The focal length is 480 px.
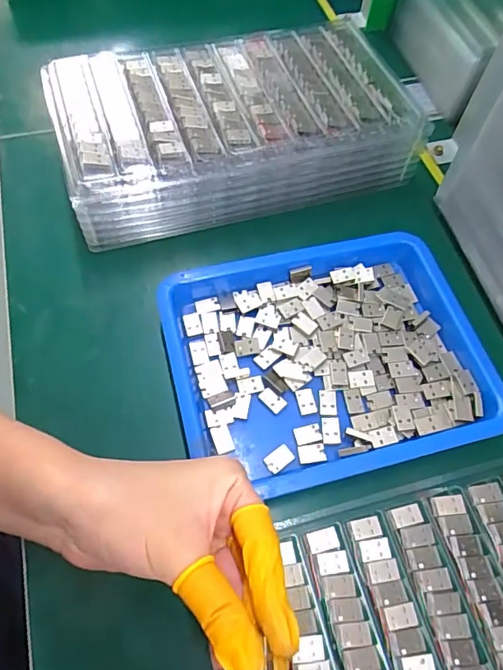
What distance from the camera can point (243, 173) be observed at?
0.375 metres

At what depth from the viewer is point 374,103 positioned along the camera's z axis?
411 mm

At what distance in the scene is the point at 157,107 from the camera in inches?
15.72

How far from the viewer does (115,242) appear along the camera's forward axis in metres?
0.401

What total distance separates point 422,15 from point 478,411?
443 millimetres

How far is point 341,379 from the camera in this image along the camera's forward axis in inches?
13.47

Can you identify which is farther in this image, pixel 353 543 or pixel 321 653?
pixel 353 543

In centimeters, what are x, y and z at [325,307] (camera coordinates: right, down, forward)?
(5.7, -2.1, 37.1)

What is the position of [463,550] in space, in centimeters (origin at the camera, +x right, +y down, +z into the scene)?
(12.9, 13.2, 29.4)

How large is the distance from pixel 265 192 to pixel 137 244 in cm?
11.6

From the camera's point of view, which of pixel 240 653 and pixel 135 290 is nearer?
pixel 240 653

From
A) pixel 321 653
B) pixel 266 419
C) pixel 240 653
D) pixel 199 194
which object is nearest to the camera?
pixel 240 653

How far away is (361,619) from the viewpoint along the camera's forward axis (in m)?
0.274

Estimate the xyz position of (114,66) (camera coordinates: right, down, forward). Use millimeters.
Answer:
(-120, -236, 420)

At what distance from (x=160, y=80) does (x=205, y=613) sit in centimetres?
41.7

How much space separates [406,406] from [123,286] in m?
0.233

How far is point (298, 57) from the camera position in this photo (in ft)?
1.433

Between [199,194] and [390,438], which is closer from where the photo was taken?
[390,438]

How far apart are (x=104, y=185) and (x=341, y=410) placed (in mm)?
240

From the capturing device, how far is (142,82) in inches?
16.41

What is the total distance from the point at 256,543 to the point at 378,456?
0.120 meters

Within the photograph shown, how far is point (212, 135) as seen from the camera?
38.8 cm

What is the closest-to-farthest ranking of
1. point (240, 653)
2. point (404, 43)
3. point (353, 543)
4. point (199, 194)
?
point (240, 653) → point (353, 543) → point (199, 194) → point (404, 43)
